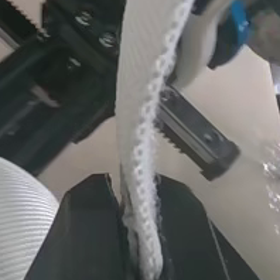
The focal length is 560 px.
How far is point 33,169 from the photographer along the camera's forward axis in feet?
0.573

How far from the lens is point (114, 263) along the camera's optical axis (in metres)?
0.064

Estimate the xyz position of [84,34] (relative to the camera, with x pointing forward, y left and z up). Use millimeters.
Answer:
(177, 18, 34)

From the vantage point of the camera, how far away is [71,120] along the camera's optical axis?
0.181 meters

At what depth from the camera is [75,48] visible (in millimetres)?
181

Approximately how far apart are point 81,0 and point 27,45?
0.91 inches

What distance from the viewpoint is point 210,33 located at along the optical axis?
0.636 feet

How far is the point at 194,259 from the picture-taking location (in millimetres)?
67

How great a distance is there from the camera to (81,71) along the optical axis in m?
0.184

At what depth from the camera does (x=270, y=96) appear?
1.918ft

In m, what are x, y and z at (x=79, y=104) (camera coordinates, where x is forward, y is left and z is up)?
(0.182, 0.020, 0.012)

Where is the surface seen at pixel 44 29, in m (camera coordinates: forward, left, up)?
(0.185, 0.032, 0.037)

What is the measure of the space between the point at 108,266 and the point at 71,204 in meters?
0.013

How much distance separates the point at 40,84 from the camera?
182mm

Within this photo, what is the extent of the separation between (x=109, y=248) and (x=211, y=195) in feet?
0.906
